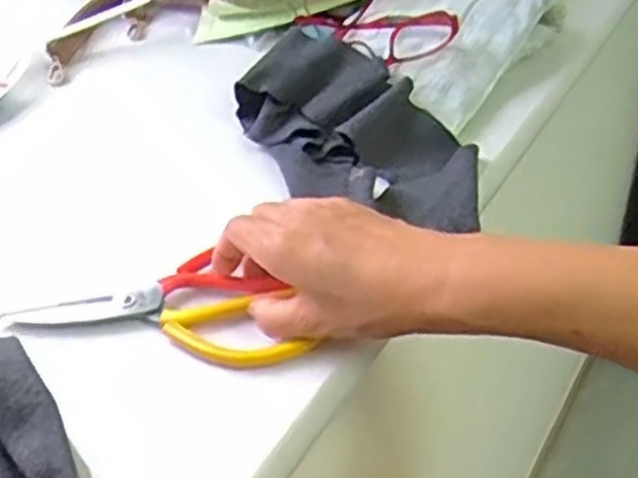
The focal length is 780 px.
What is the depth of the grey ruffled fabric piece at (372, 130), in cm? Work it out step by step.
Edges: (234, 94), (478, 150)
Physical size ≈ 18.3 cm
Size in the image = √((478 - 234)² + (150 - 94)²) = 250 px
Distance = focal length × physical size / size in the image = 780 × 18.3 / 250 = 57.1 cm
